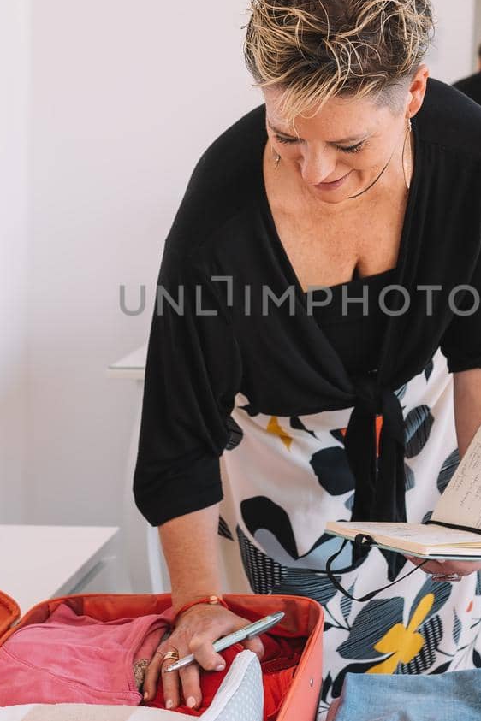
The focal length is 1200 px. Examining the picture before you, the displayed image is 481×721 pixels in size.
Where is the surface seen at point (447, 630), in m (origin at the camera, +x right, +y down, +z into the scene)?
(0.31, 0.40, 1.77)

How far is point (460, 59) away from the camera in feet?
8.73

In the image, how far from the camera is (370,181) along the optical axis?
1.28 m

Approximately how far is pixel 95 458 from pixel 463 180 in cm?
180

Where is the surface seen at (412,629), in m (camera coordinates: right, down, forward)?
(0.25, 0.39, 1.75)

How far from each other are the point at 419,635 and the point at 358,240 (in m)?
0.63

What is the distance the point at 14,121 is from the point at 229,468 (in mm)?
1390

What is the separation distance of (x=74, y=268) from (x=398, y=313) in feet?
5.35

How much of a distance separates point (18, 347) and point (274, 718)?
2038 millimetres

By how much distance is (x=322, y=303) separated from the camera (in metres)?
1.46

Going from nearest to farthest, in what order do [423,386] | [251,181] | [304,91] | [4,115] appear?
[304,91], [251,181], [423,386], [4,115]

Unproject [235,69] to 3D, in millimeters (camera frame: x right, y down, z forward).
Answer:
(-11, -689, 2805)

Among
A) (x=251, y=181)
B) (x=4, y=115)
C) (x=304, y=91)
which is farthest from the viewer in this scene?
(x=4, y=115)

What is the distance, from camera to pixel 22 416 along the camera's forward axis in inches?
120

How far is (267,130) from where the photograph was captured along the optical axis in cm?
134

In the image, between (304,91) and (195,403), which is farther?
(195,403)

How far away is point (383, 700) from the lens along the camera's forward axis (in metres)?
1.11

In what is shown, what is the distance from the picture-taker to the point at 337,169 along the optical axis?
4.05 ft

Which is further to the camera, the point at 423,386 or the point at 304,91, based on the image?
the point at 423,386

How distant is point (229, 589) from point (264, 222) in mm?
803

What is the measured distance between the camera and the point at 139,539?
258 centimetres

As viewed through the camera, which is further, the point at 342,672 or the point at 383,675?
the point at 342,672

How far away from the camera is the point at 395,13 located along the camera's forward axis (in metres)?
1.15
